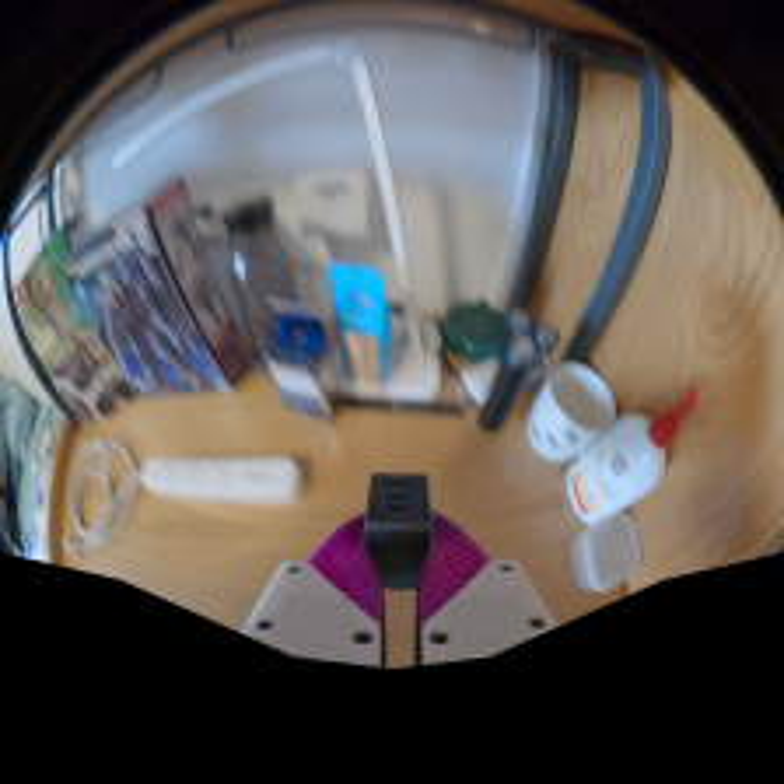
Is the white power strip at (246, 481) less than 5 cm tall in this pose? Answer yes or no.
yes
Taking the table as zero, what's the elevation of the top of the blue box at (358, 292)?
Its top is 18.1 cm up.
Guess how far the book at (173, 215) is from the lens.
The camera is 21.0 cm from the book at (173, 215).
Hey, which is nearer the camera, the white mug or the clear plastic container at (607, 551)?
The clear plastic container is in front.
